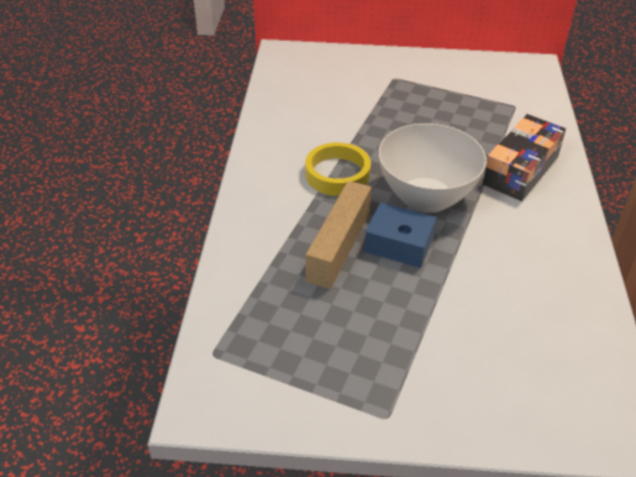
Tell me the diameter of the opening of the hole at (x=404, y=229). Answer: ~0.7 in
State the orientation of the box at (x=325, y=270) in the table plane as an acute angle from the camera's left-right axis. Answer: ~68 deg
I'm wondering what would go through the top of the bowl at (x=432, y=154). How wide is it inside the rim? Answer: ~5.5 in
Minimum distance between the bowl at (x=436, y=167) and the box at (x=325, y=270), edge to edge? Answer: ~0.9 in
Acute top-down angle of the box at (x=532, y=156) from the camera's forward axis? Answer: ~36 deg
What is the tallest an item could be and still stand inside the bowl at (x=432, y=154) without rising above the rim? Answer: ~2.8 in
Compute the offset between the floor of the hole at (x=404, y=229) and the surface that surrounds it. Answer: ~0.4 in
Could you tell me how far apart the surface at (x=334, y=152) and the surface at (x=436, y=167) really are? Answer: ~6.0 in
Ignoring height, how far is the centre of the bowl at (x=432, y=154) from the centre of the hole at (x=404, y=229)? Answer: ~4.6 in
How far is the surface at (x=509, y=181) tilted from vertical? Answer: ~0 deg
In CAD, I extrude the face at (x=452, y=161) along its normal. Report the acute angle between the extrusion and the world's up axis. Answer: ~60 deg
